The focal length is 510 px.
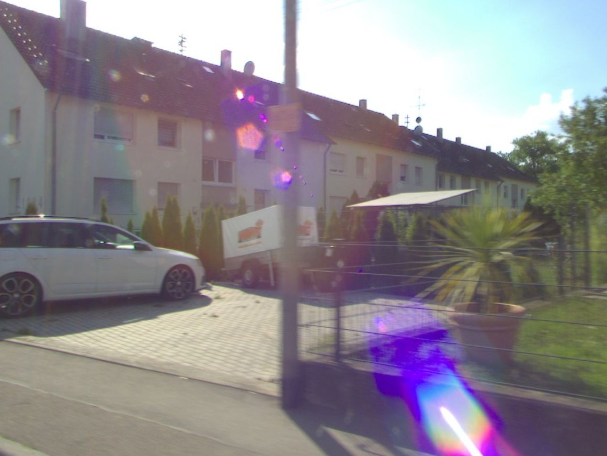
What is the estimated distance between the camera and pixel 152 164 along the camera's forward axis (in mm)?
22050

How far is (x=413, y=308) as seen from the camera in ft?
29.5

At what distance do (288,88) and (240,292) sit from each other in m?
7.72

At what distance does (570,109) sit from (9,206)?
20847 millimetres

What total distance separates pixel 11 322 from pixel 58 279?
85 centimetres

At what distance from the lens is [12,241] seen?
25.5 feet

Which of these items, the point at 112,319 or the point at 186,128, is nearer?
the point at 112,319

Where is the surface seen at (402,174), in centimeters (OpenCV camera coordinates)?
(758, -398, 3886)

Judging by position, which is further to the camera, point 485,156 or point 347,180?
point 485,156

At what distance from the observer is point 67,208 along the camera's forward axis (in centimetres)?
1950

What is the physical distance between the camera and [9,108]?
2150 centimetres

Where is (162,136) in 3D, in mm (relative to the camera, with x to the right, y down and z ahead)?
(-6221, -3873, 22905)

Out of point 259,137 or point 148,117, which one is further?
point 259,137

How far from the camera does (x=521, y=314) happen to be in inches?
251

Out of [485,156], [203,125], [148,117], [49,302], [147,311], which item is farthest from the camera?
[485,156]

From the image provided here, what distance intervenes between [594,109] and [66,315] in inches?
484

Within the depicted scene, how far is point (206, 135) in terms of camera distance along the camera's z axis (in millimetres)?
24147

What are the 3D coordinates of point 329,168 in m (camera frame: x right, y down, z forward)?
(1.61, -3.60, 32.10)

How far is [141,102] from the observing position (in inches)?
837

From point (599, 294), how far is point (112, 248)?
804 cm

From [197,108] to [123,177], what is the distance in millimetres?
4917

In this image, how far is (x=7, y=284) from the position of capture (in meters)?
7.56

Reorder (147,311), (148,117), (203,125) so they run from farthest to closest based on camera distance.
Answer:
(203,125)
(148,117)
(147,311)
